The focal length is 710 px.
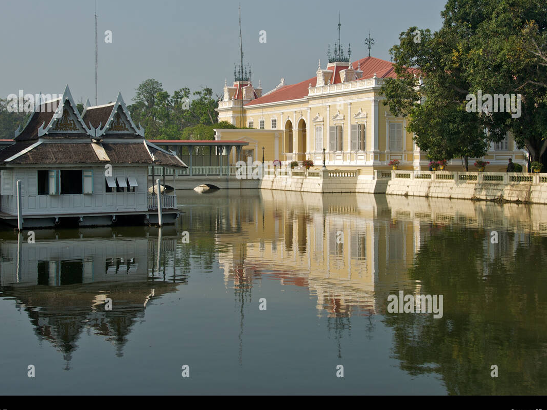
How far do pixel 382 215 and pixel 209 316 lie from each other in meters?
22.6

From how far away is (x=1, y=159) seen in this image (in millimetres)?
29643

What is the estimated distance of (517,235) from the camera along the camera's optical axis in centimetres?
2613

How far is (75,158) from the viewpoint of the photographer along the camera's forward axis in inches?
1112

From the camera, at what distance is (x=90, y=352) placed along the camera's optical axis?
11463mm

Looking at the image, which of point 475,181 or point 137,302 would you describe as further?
point 475,181

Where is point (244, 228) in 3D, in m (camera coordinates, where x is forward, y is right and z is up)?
(30.19, -1.23, -0.99)

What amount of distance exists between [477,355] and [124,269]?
1074 centimetres

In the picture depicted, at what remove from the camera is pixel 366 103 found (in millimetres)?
60533

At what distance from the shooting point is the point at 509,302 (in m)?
14.8

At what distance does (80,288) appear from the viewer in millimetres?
16498

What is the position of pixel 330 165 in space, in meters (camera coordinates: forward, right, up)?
(64.41, 5.21, 3.62)

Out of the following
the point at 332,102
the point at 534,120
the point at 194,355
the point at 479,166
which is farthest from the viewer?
the point at 332,102

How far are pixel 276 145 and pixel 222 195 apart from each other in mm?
22854

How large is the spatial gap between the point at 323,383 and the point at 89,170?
21.0 metres

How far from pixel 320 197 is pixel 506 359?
39.8 meters

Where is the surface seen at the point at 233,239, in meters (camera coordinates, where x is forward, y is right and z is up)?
(25.99, -1.46, -1.29)

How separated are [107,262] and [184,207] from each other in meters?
21.9

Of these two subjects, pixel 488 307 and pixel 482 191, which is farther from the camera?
pixel 482 191

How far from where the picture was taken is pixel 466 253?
71.8 feet

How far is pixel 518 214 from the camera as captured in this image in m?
34.6
